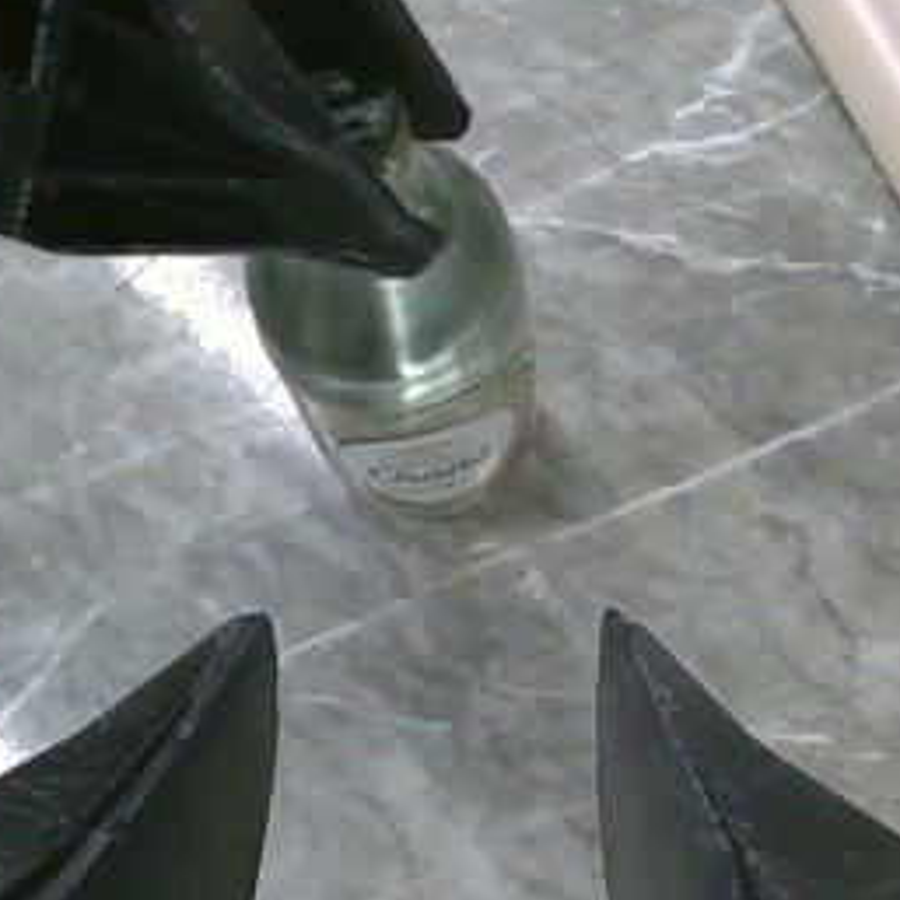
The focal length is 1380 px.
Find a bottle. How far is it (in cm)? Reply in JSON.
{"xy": [407, 372], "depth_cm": 29.8}
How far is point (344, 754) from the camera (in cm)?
39.3
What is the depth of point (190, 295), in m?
0.442
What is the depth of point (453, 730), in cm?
39.2
